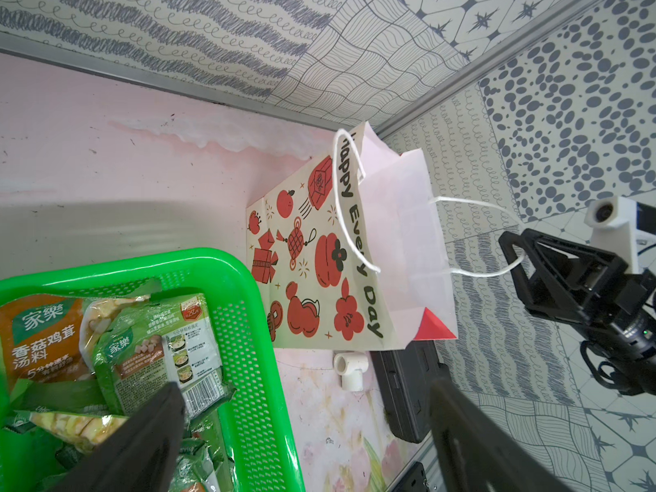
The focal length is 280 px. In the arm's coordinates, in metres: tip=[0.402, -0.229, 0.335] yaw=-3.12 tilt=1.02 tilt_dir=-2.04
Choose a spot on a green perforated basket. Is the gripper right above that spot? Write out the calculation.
Green perforated basket: pixel (14, 458)
Spot straight below the gripper: (151, 371)
Offset right in the image: about -0.094 m
Offset up in the image: about -0.065 m
Image right, in the arm's axes = (cos(yaw), sin(yaw)) = (cos(-3.12), sin(-3.12)) = (-1.000, -0.022)
Image up, in the arm's axes = (-sin(yaw), cos(yaw)) = (0.022, -1.000)
Move = offset right * image right + offset up * image up = -0.094 * (-1.000, -0.022) + (-0.065) * (0.022, -1.000) = (0.093, 0.067) m
Target = tip + move = (0.402, -0.229) + (0.093, 0.067) = (0.495, -0.162) m
Distance to move = sqrt(0.093^2 + 0.067^2) = 0.115 m
Lined up (within 0.02 m)? 0.115 >= 0.02, so no
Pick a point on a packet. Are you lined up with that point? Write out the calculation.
Packet: pixel (157, 347)
Spot straight below the gripper: (151, 371)
Offset right in the image: about 0.001 m
Offset up in the image: about 0.024 m
Image right, in the arm's axes = (cos(yaw), sin(yaw)) = (cos(-3.12), sin(-3.12)) = (-1.000, -0.022)
Image up, in the arm's axes = (-sin(yaw), cos(yaw)) = (0.022, -1.000)
Move = offset right * image right + offset up * image up = 0.001 * (-1.000, -0.022) + 0.024 * (0.022, -1.000) = (0.000, -0.024) m
Target = tip + move = (0.402, -0.229) + (0.000, -0.024) = (0.402, -0.253) m
Distance to move = sqrt(0.000^2 + (-0.024)^2) = 0.024 m
Lined up (within 0.02 m)? 0.024 >= 0.02, so no
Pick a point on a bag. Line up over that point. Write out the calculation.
Bag: pixel (345, 212)
Spot straight below the gripper: (151, 371)
Offset right in the image: about 0.103 m
Offset up in the image: about 0.130 m
Image right, in the arm's axes = (cos(yaw), sin(yaw)) = (cos(-3.12), sin(-3.12)) = (-1.000, -0.022)
Image up, in the arm's axes = (-sin(yaw), cos(yaw)) = (0.022, -1.000)
Move = offset right * image right + offset up * image up = 0.103 * (-1.000, -0.022) + 0.130 * (0.022, -1.000) = (-0.100, -0.132) m
Target = tip + move = (0.402, -0.229) + (-0.100, -0.132) = (0.302, -0.361) m
Distance to move = sqrt((-0.100)^2 + (-0.132)^2) = 0.166 m
Lined up already (within 0.02 m)? 0.166 >= 0.02, so no
